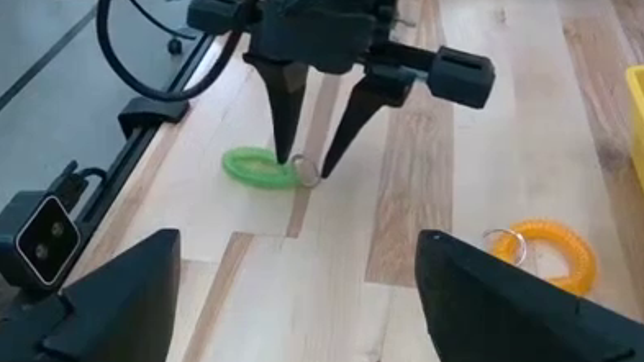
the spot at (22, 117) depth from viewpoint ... 198 cm
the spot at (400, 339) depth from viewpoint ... 28 cm
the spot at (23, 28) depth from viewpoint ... 259 cm
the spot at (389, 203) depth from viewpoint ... 35 cm
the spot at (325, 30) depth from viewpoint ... 26 cm
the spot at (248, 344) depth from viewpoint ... 28 cm
